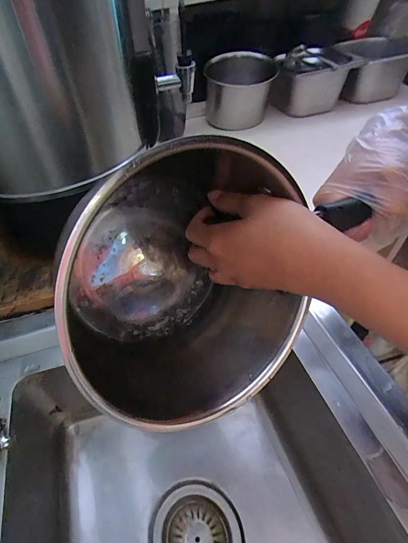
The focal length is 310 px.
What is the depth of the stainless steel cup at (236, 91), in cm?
69.1
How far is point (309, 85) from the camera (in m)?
0.652
